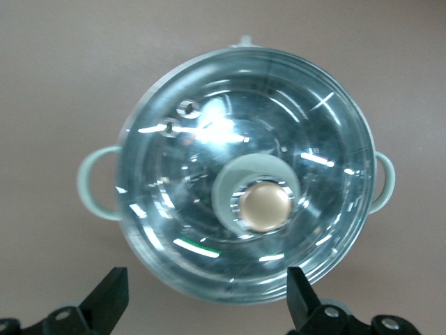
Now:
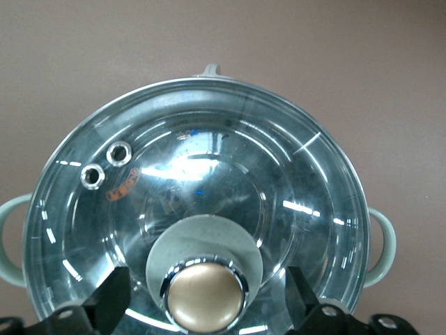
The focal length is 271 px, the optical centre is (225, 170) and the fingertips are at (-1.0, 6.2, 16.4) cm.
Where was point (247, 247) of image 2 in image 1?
[288, 175]
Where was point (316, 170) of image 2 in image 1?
[332, 122]
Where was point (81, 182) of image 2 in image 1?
[160, 133]
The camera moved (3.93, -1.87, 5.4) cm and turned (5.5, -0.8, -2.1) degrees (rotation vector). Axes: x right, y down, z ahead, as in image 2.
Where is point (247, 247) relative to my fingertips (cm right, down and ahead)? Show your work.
Match in image 1: (288, 175)
Lens distortion: small
With the camera's turn undone = (288, 175) rotated by (-5.5, 0.8, 2.1) degrees = (292, 204)
Disparity in x = 292 - 247 = 45 px
Pixels from centre = 292 - 225 = 67 px
Depth = (focal length * move right - pixels from centre * move ahead) / disparity = (271 * 3.93 - 67 * 5.4) / 45 = (1065.03 - 361.8) / 45 = 703.23 / 45 = 15.6 cm
Right of the camera = (x - centre x) * depth / focal length = (247 - 225) * 15.6 / 271 = 1.3 cm
Down from the camera = (y - centre y) * depth / focal length = (247 - 170) * 15.6 / 271 = 4.4 cm
Offset = (right, down, depth) - fingertips = (1.3, 4.4, 15.6) - (-1.0, 6.2, 16.4) = (2.3, -1.8, -0.8) cm
Would closing now pinch that exact spot? maybe
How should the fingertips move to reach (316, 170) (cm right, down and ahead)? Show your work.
Match in image 1: (332, 122)
Lens distortion: small, but the shift is too small to rely on once the turn is undone
Depth ≈ 19.0 cm
Right of the camera = (x - centre x) * depth / focal length = (316 - 225) * 19.0 / 271 = 6.4 cm
Down from the camera = (y - centre y) * depth / focal length = (170 - 170) * 19.0 / 271 = 0.0 cm
Offset = (right, down, depth) - fingertips = (6.4, 0.0, 19.0) - (-1.0, 6.2, 16.4) = (7.4, -6.2, 2.6) cm
Would closing now pinch that exact spot? no
